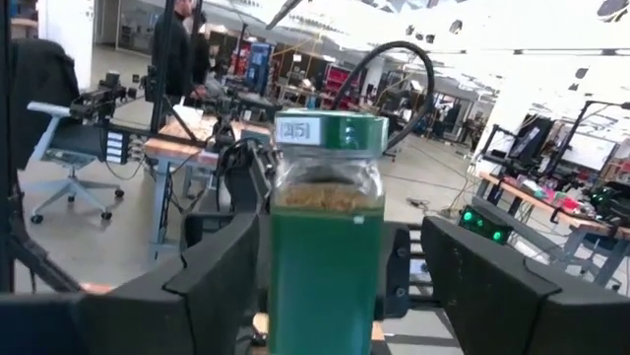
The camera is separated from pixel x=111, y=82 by 1.71 m.
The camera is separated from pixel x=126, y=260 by 2.01 m.
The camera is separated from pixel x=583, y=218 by 2.67 m.
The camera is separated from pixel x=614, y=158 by 3.45 m.
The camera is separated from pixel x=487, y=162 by 3.97 m.
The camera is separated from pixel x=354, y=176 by 0.11 m.
